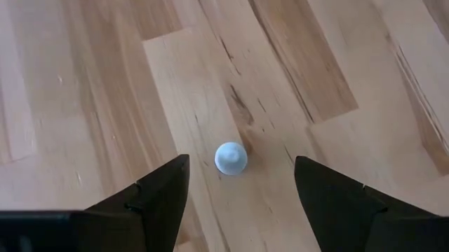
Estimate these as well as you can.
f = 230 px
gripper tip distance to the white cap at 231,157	0.9 centimeters.
